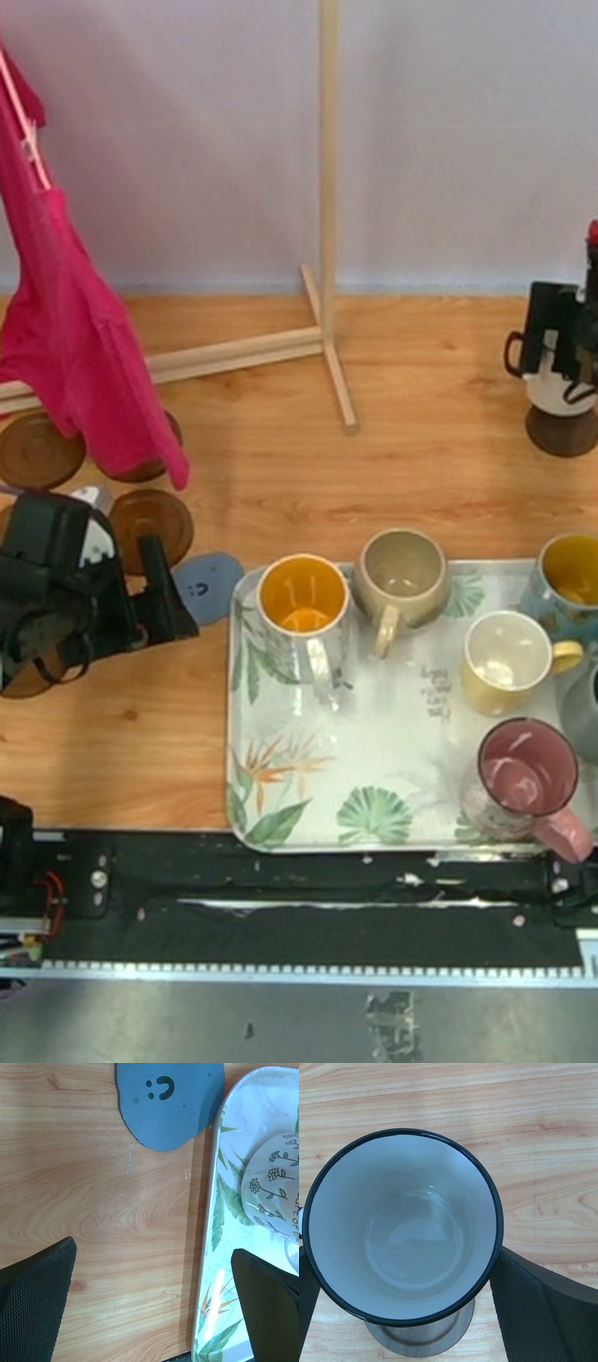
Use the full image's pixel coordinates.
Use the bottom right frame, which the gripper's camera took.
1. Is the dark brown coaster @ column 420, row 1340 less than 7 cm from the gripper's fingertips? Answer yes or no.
no
